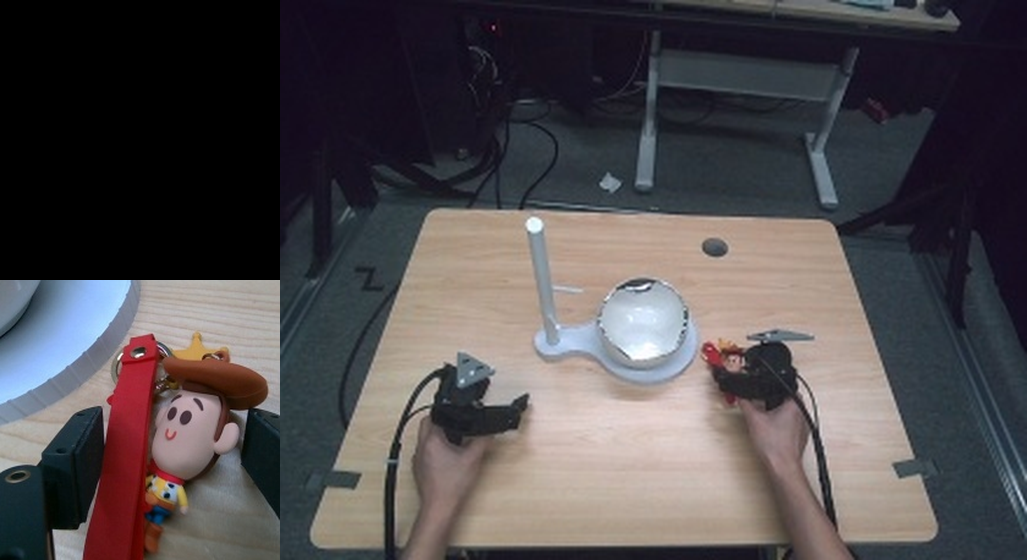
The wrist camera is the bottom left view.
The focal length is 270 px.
Operator: Camera-to-surface at column 222, row 313 range? I need it in metres.
Robot: 0.139
Operator: Given the cowboy keychain at column 181, row 455 and the surface at column 152, row 423, return the one closer to the camera.
Robot: cowboy keychain at column 181, row 455
Operator: Distance of the surface at column 20, row 336 from the lens? I need it in metres.
Robot: 0.141
Operator: which of the surface at column 137, row 399 and the surface at column 175, row 336 does the camera see from farther away
Robot: surface at column 175, row 336
